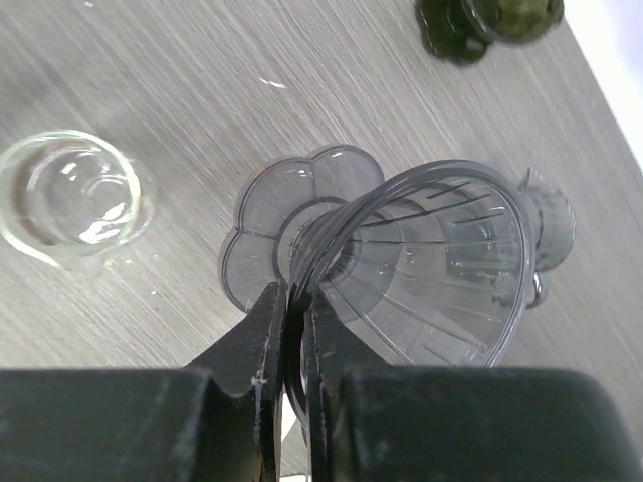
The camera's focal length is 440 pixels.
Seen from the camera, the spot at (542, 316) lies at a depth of 20.7 inches.
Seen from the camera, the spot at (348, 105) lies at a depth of 16.5 inches.
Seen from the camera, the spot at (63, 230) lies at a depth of 13.6 inches.
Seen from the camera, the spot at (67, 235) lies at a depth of 13.6 inches.
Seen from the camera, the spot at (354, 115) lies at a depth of 16.7 inches.
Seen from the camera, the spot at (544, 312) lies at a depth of 20.7 inches.
